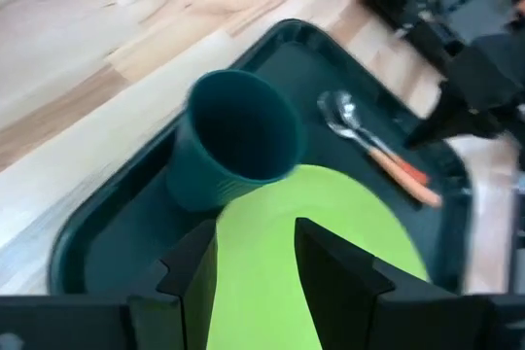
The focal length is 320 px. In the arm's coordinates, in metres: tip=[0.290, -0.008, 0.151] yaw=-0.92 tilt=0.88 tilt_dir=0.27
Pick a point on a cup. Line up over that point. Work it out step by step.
Cup: at (237, 136)
Going straight down, the gripper lands at: (153, 286)
Offset right in the picture ≈ 0.048 m
Offset up in the picture ≈ 0.117 m
Picture right, in the arm's axes = (cos(yaw), sin(yaw)) = (cos(-0.92), sin(-0.92)) = (0.606, -0.796)
Picture up, in the arm's axes = (-sin(yaw), cos(yaw)) = (0.796, 0.606)
Move = offset right · picture right + offset up · picture up = 0.048 · (0.606, -0.796) + 0.117 · (0.796, 0.606) = (0.122, 0.033) m
New position = tip + move = (0.290, -0.008) + (0.122, 0.033) = (0.412, 0.025) m
Distance to move = √(0.122² + 0.033²) = 0.126 m
Already lined up (within 0.02 m)? 0.126 ≥ 0.02, so no
